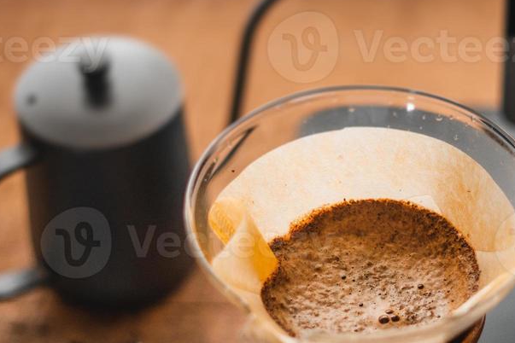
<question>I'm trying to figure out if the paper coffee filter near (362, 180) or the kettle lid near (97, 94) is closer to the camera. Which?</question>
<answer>The paper coffee filter</answer>
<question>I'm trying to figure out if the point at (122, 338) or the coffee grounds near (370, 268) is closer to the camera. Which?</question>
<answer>The coffee grounds near (370, 268)</answer>
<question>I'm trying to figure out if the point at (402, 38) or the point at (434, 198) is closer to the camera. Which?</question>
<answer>The point at (434, 198)</answer>
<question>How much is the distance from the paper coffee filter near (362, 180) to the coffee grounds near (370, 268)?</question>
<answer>4.3 cm</answer>
